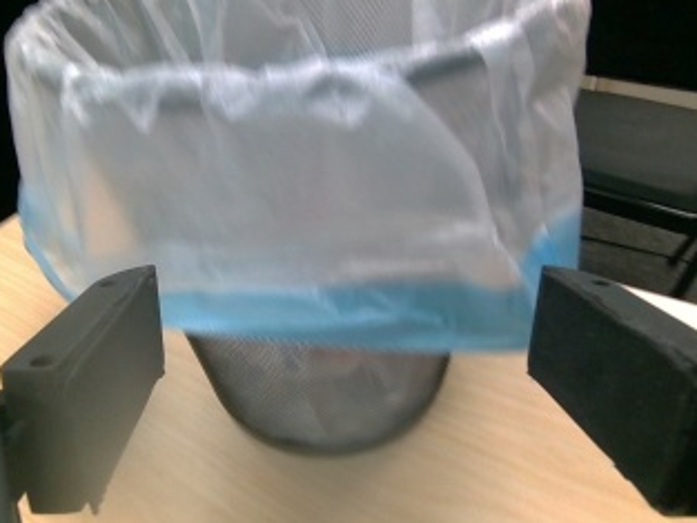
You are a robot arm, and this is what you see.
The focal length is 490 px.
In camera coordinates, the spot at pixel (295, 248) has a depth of 15.6 cm.
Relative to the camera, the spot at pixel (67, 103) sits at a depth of 13.8 cm.
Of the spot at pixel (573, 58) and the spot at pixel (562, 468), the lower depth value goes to the spot at pixel (573, 58).
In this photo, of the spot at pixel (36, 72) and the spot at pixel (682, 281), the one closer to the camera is the spot at pixel (36, 72).
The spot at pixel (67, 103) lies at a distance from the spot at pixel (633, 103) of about 126.9 cm.
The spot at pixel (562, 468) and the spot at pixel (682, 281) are 86.8 cm apart.
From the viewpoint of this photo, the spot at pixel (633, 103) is 114.0 cm away.
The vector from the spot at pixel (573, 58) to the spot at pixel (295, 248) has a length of 11.8 cm.
